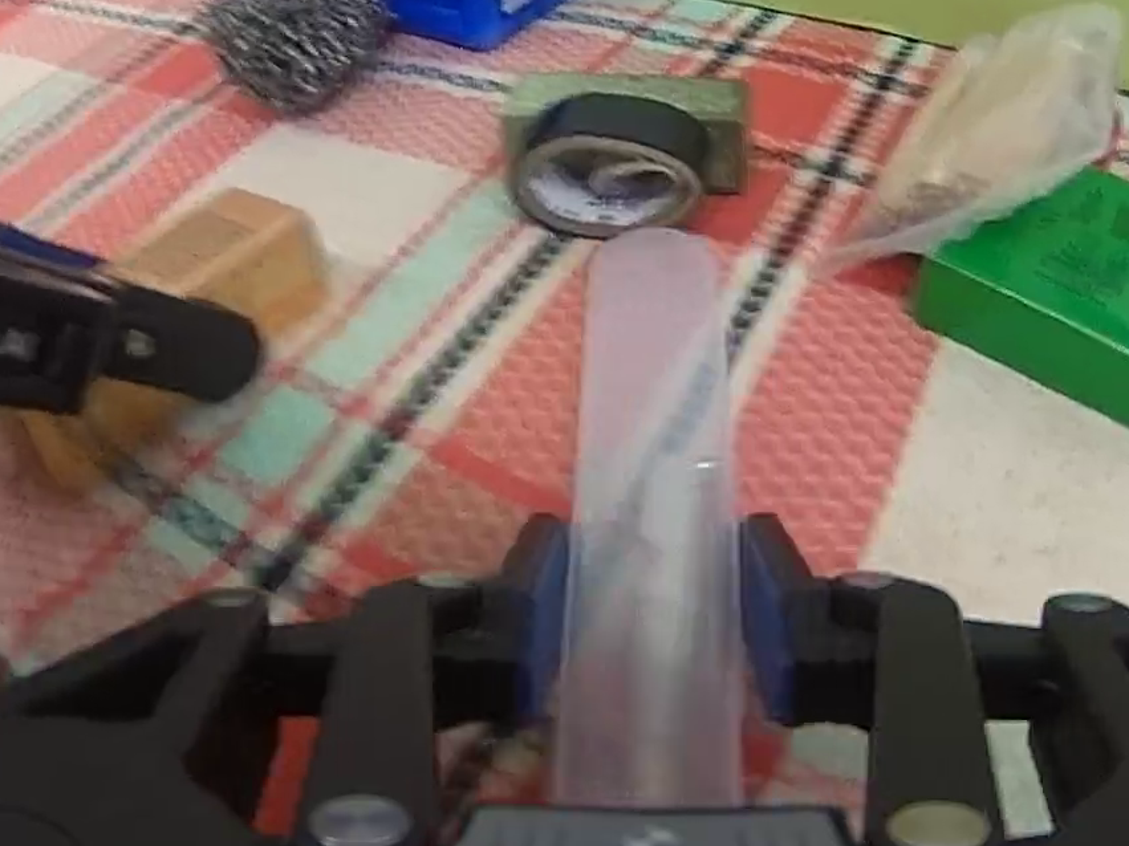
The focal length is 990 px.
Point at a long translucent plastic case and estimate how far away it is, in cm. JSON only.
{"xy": [650, 369], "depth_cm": 17.1}
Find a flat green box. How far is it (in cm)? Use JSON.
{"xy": [1068, 289], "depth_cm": 19.2}
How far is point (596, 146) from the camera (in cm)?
22.2
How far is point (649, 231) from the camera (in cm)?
21.7
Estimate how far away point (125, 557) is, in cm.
16.7
